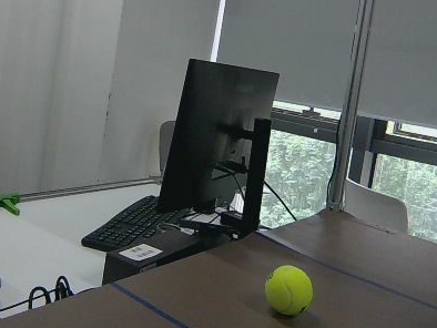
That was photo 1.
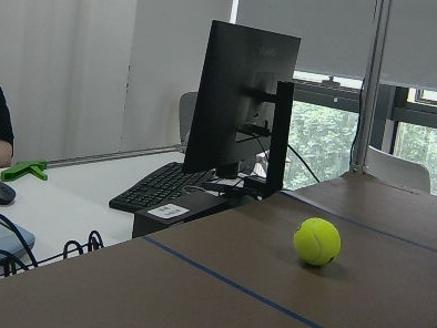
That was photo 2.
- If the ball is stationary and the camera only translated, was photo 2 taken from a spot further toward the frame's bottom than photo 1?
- Yes
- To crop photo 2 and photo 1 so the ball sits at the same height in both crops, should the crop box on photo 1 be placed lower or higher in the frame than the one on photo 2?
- Lower
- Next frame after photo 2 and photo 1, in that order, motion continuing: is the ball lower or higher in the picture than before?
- Lower
